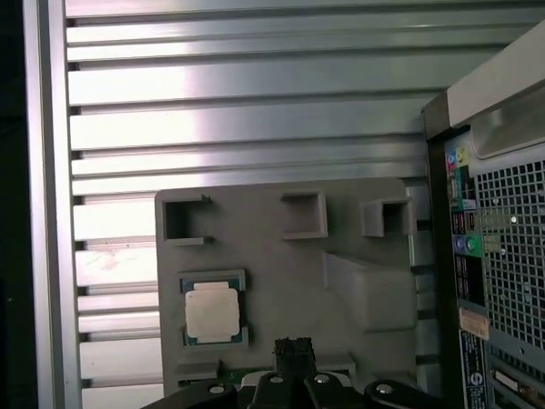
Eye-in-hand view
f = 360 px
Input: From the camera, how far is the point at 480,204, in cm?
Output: 26
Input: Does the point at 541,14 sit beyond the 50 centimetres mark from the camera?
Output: nope
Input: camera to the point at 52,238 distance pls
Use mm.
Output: 311
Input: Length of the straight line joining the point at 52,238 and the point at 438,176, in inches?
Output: 13
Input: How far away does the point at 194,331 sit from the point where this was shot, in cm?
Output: 29
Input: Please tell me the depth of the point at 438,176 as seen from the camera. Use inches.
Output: 12
